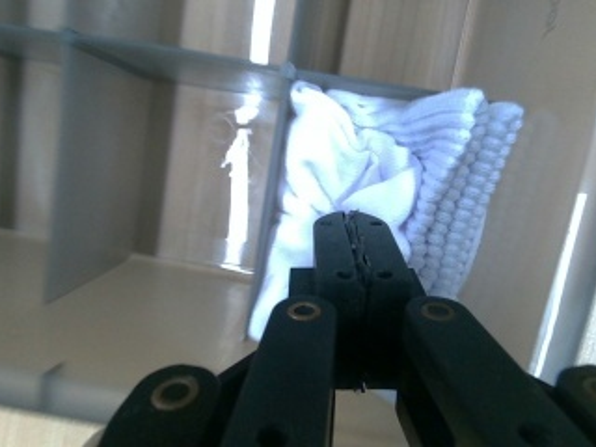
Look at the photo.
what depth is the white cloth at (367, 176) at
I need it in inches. 3.7
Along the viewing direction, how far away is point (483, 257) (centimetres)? 10.3
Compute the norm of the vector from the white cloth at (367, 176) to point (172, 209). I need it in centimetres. 9.0
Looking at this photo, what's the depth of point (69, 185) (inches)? 4.5
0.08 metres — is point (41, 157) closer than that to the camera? No.
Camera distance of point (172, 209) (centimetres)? 15.7
